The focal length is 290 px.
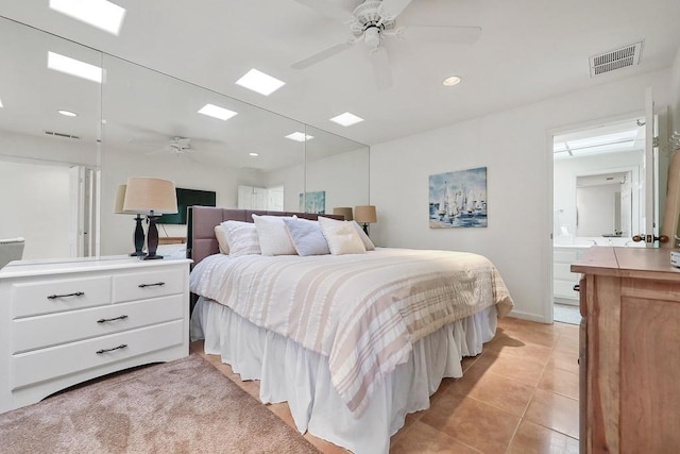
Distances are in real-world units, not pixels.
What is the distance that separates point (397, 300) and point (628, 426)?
822 millimetres

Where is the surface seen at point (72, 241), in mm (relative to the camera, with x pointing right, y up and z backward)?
(-2080, -116, -2230)

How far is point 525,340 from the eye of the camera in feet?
8.68

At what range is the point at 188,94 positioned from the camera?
289cm

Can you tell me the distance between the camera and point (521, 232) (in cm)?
336

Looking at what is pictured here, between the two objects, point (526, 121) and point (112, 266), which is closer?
point (112, 266)

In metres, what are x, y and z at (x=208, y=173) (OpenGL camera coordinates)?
(-1.40, 0.57, -3.05)

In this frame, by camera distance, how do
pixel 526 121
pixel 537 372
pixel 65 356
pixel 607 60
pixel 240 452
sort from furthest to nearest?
1. pixel 526 121
2. pixel 607 60
3. pixel 537 372
4. pixel 65 356
5. pixel 240 452

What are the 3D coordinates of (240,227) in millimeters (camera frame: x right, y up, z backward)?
(-929, 0, -2680)

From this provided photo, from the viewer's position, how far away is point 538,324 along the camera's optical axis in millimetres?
3119

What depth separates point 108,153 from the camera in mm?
2475

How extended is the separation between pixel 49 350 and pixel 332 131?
3.71 meters

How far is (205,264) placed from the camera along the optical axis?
2.54 m

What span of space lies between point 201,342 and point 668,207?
3743mm

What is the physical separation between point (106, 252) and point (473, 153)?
4.09 metres

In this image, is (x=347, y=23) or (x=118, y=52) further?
(x=118, y=52)

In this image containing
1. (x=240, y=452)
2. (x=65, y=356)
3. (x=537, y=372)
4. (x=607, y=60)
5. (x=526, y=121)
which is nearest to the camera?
(x=240, y=452)

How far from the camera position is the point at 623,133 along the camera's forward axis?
3.72 meters

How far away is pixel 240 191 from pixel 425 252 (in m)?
2.13

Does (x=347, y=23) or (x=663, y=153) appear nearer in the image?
(x=347, y=23)

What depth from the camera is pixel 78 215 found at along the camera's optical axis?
2.27m

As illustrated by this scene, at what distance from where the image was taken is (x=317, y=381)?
144cm

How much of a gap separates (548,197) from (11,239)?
4.73 m
